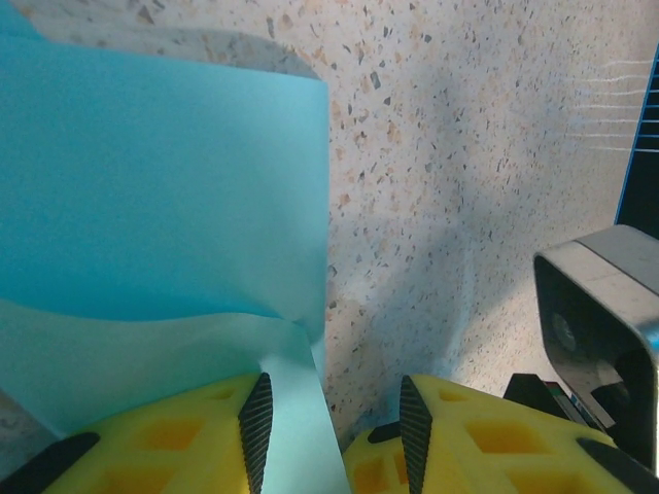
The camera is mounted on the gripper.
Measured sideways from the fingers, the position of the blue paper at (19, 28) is 4.2 centimetres to the left.
